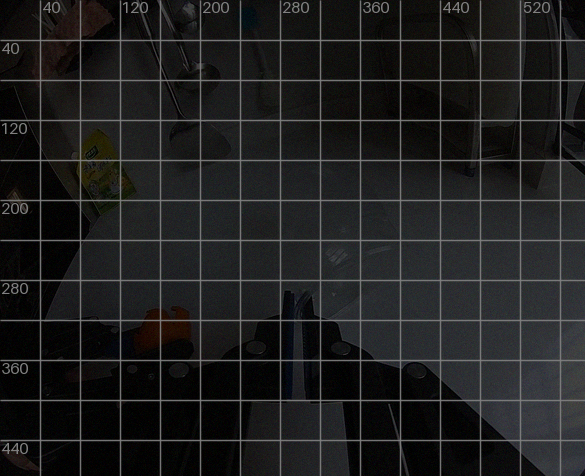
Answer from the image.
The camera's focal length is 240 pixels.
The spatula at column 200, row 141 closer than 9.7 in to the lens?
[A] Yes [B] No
[B] No
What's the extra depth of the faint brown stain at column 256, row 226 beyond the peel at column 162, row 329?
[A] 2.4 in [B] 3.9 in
[B] 3.9 in
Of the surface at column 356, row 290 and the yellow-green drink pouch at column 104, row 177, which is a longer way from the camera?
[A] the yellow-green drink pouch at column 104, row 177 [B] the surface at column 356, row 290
[A] the yellow-green drink pouch at column 104, row 177
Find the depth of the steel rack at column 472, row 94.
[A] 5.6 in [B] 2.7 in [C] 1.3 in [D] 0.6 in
[A] 5.6 in
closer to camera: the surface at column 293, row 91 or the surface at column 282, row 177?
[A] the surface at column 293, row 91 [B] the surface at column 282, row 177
[B] the surface at column 282, row 177
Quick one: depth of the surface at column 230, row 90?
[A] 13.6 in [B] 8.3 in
[A] 13.6 in
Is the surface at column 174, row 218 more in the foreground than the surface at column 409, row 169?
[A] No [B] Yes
[A] No
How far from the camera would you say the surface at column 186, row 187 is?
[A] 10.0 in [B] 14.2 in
[B] 14.2 in
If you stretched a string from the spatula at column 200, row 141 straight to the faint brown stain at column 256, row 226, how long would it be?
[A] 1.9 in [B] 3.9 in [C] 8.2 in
[C] 8.2 in
